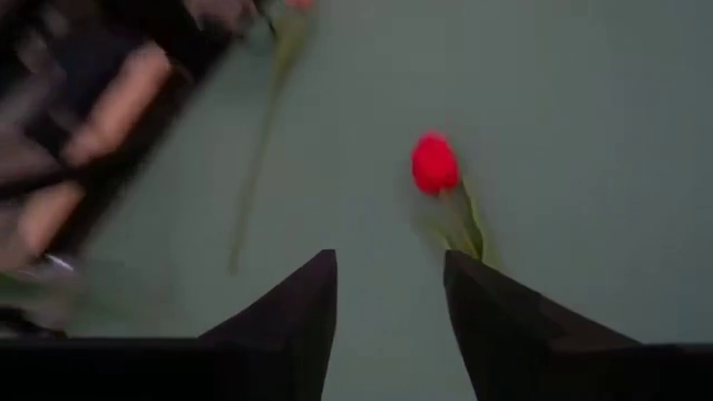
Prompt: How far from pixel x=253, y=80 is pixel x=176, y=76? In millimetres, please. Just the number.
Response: 115

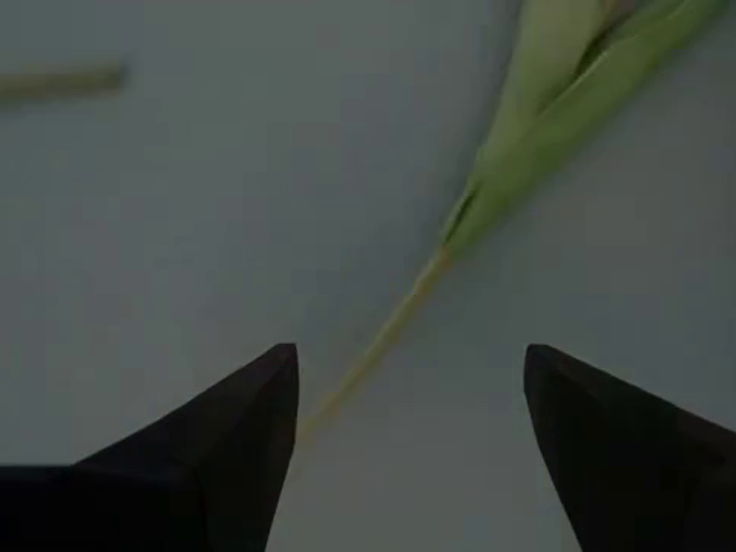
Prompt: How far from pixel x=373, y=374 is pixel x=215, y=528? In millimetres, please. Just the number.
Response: 90

